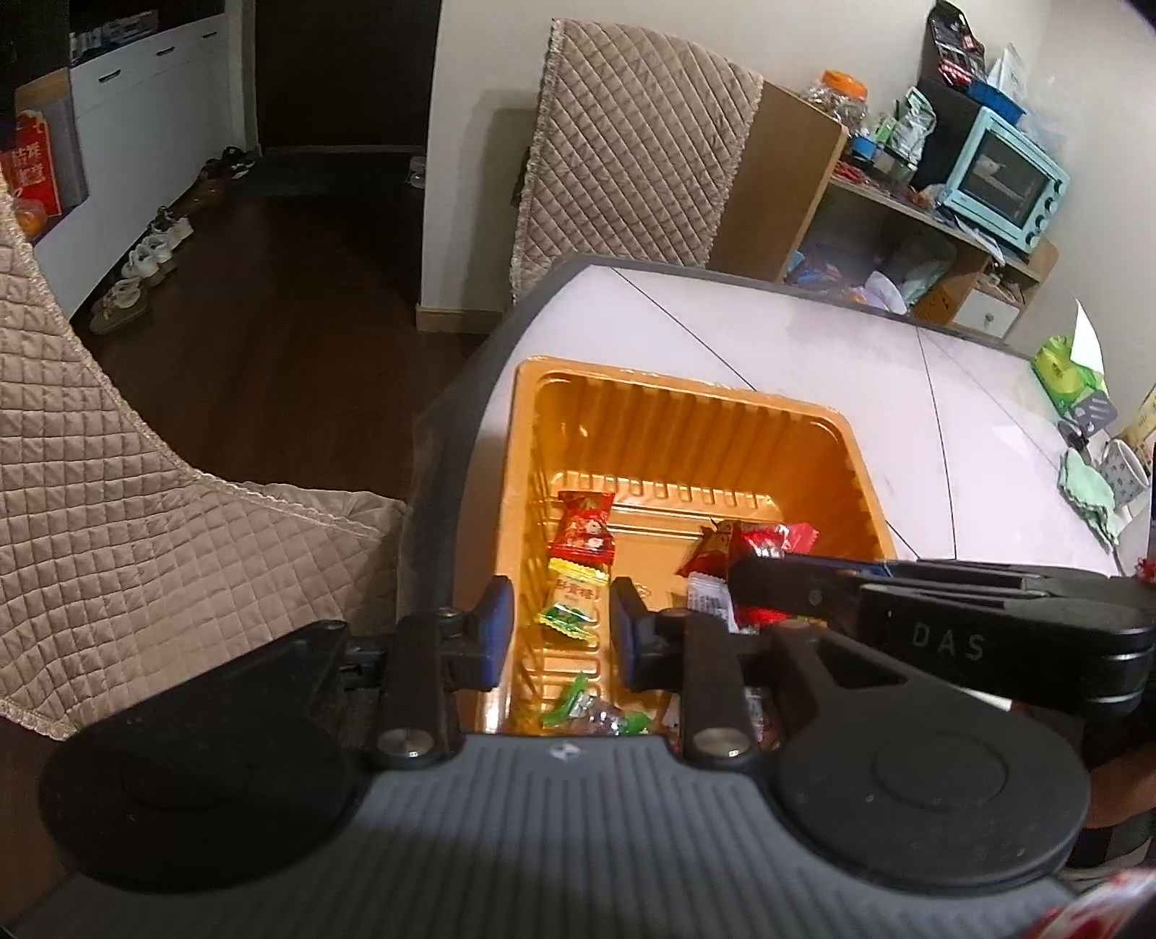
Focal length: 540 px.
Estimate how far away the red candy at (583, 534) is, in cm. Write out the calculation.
Real span ≈ 4.2 cm
Edges: (579, 564), (591, 491)
Span in the image = √((591 − 579)² + (564 − 491)²) = 74 px
Depth = focal length × real span ÷ span in the image = 540 × 4.2 ÷ 74 = 30.6 cm
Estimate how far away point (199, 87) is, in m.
1.536
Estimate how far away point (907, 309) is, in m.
1.184
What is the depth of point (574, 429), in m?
0.312
